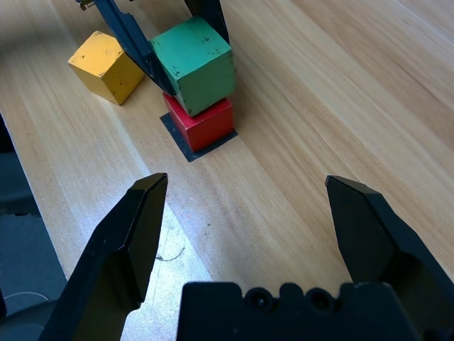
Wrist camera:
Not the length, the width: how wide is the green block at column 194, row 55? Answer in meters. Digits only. 0.042
